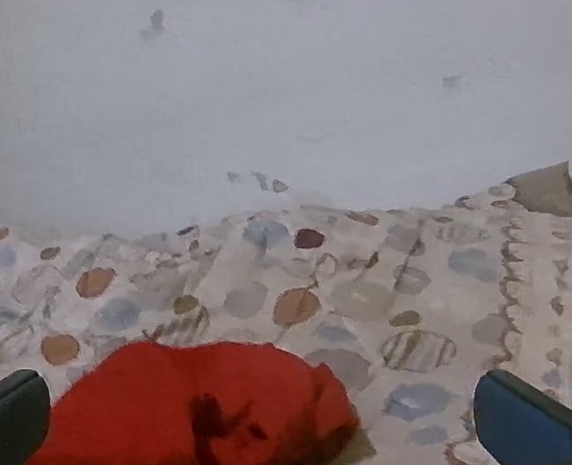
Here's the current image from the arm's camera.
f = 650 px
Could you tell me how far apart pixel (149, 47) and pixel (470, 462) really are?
approx. 62.3 in
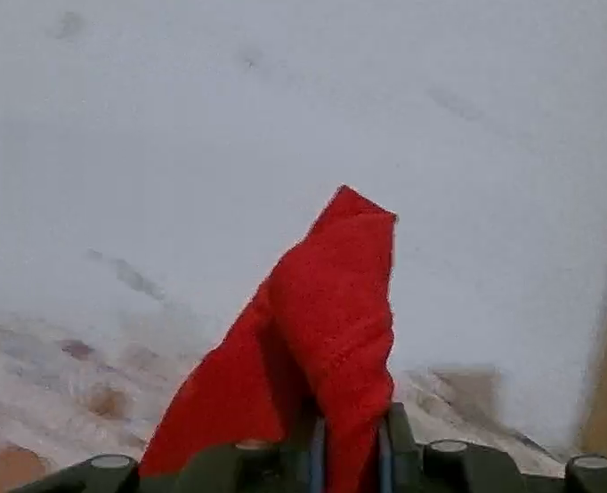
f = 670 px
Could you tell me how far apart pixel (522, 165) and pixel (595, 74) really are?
approx. 13.0 in
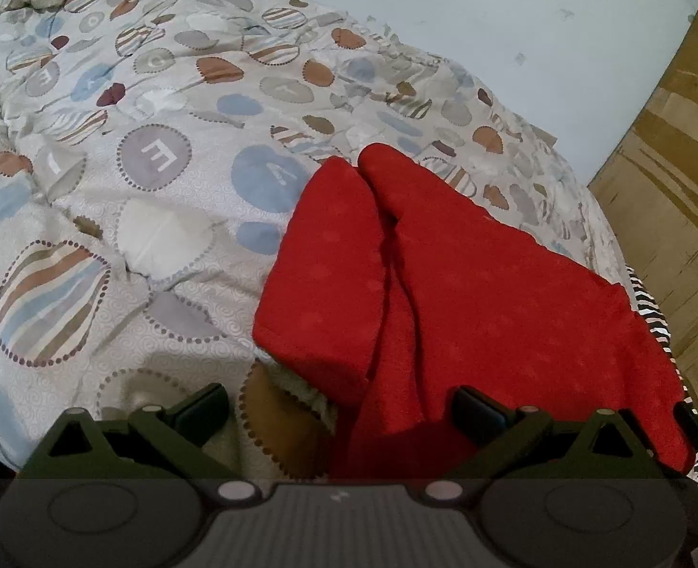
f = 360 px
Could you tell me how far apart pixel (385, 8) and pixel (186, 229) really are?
approx. 56.3 in
